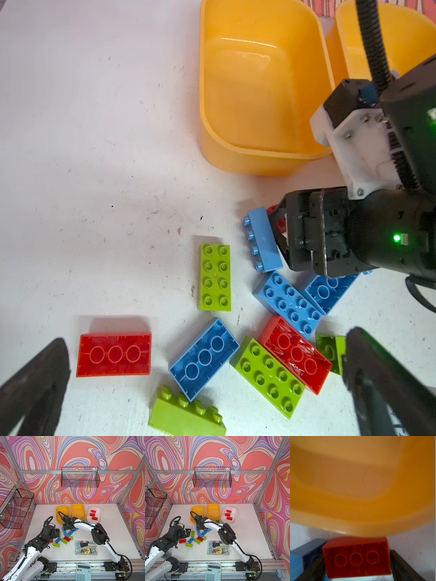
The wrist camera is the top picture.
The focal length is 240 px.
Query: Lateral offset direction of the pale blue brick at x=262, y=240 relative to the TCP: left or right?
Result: right
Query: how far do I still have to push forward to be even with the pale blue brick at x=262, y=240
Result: 16.2 cm
